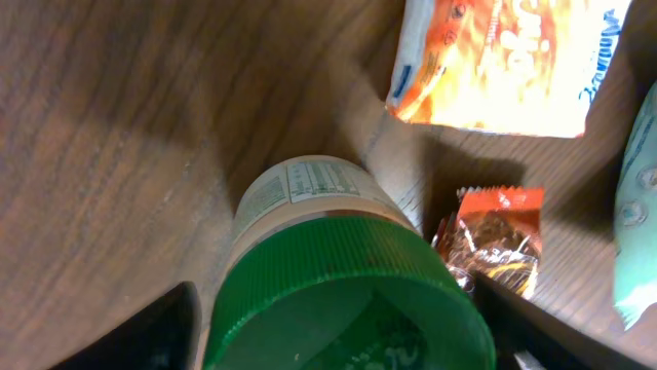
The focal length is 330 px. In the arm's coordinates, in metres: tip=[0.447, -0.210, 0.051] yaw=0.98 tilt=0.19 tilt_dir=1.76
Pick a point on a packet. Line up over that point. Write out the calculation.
Packet: at (503, 62)
Going straight down, the gripper lands at: (307, 220)
Offset right in the image ~ 0.062 m
Offset up in the image ~ 0.068 m
Image right, in the arm's axes = (cos(yaw), sin(yaw)) = (cos(0.98), sin(0.98)) = (0.557, 0.830)
Image up, in the arm's axes = (-sin(yaw), cos(yaw)) = (-0.830, 0.557)
Move = offset right * image right + offset up * image up = 0.062 * (0.557, 0.830) + 0.068 * (-0.830, 0.557) = (-0.022, 0.089) m
Target = tip + move = (0.447, -0.210) + (-0.022, 0.089) = (0.425, -0.121) m
Length of the move = sqrt((-0.022)**2 + 0.089**2) = 0.092 m
Lined up to begin with (within 0.02 m)? 0.092 >= 0.02, so no
